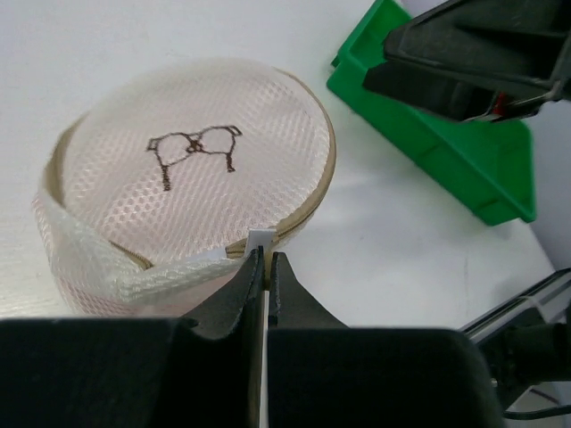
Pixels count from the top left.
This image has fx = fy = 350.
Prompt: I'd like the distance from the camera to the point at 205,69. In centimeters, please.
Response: 21.5 cm

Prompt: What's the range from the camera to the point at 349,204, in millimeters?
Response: 415 mm

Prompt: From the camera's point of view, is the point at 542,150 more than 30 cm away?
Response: Yes

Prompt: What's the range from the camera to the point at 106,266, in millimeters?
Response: 156 mm

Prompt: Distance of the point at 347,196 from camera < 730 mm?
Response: Yes

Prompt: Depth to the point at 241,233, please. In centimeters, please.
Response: 16.7 cm

